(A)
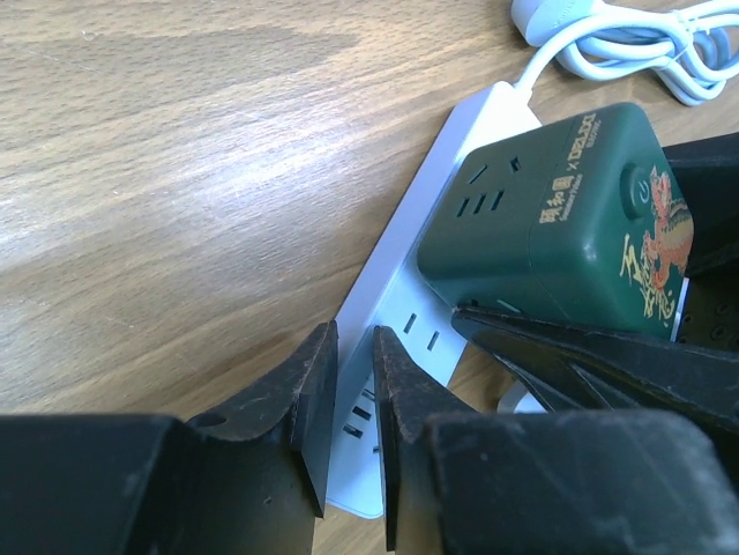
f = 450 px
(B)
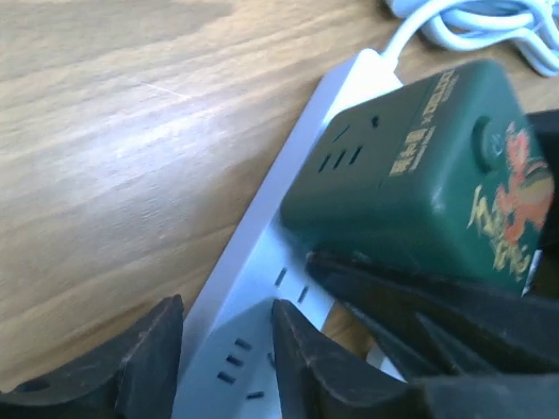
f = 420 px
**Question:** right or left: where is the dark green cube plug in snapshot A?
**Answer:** right

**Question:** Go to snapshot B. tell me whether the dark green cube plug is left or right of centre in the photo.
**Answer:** right

